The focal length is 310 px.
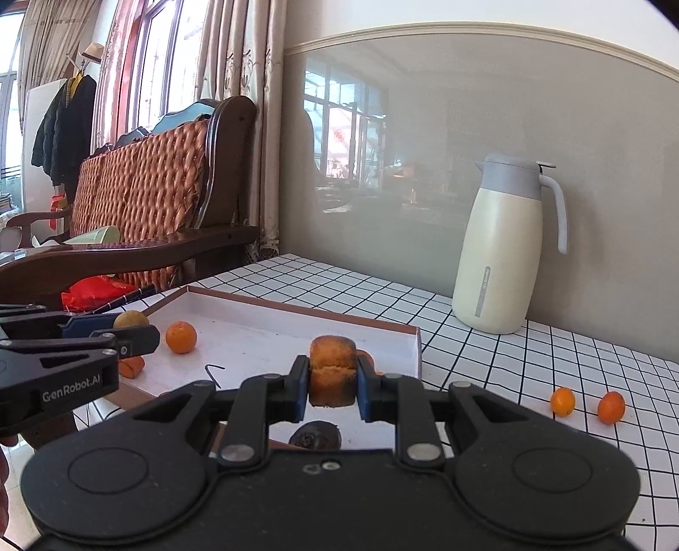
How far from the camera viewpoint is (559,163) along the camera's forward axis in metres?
0.427

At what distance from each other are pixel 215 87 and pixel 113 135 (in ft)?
4.307

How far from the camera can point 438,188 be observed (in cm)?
58.0

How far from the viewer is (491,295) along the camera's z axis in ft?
1.422

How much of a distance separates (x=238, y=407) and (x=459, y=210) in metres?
0.591

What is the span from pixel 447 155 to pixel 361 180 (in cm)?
20.4

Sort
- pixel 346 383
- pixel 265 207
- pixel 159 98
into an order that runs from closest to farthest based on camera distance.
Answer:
pixel 346 383 < pixel 265 207 < pixel 159 98

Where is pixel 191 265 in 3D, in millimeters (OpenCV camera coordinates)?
(-323, -52, 679)

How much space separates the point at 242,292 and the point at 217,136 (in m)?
0.393

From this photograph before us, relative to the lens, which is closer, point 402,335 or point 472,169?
point 402,335

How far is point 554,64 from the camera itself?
14.24 inches

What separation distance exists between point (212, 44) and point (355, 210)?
695mm

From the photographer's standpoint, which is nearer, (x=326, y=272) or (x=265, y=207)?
(x=326, y=272)

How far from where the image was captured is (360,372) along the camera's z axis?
120 millimetres

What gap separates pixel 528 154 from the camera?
0.458 m

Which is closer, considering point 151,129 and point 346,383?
point 346,383

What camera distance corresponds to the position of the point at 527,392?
319 mm

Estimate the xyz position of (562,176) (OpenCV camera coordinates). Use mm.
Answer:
(414, -201, 431)

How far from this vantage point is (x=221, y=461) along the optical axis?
53 mm

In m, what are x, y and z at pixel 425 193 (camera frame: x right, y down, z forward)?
(0.189, -0.191, 0.598)

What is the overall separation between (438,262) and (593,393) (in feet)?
1.305

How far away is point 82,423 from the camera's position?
229mm

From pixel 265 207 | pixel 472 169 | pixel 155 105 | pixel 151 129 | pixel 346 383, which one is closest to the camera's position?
pixel 346 383
